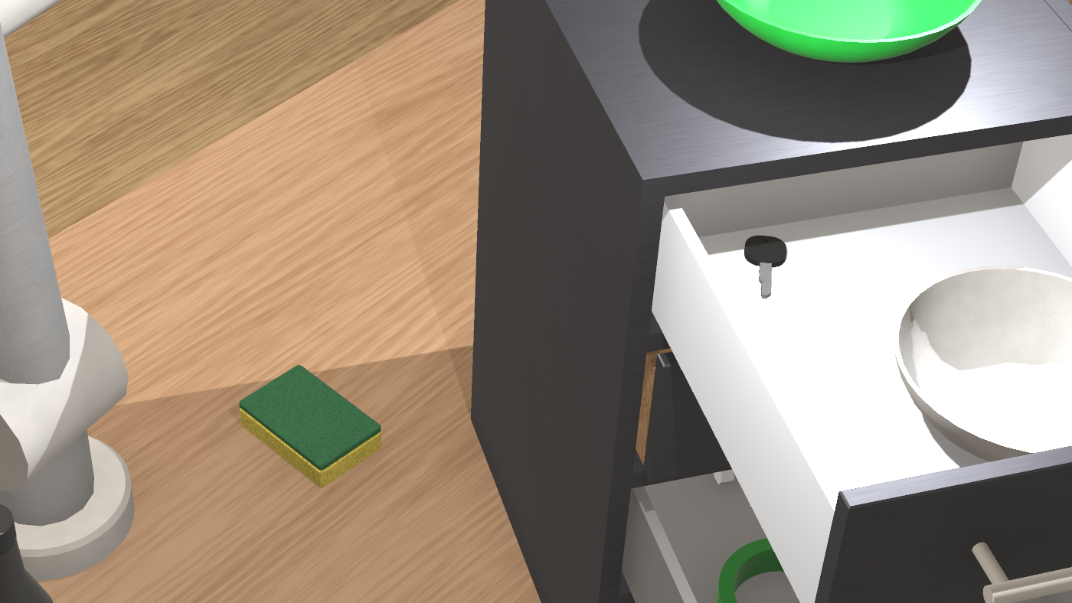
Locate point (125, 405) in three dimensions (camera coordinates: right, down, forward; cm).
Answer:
(-34.1, 8.6, 162.3)

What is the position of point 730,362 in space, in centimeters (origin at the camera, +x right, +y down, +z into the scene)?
(10.5, 3.3, 105.8)

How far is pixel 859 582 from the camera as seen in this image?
38.05 inches

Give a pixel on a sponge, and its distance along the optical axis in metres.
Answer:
(310, 425), 1.577 metres

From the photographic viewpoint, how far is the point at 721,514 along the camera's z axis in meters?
1.377

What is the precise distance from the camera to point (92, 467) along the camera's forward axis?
1.503 meters

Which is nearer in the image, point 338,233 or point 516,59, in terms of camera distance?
point 516,59

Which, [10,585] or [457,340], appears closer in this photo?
[10,585]

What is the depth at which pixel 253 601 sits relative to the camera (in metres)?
1.473

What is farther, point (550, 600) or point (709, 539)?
point (550, 600)

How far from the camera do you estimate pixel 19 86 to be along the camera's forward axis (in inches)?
137.16

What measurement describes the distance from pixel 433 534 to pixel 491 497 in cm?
6.2

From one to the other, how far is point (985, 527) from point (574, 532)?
43.4cm

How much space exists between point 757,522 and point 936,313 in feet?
0.949

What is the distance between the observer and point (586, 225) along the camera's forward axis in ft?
3.944

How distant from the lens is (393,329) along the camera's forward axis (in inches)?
67.24

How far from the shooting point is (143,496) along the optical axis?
1.548 metres

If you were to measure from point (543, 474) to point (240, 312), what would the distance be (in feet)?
1.372
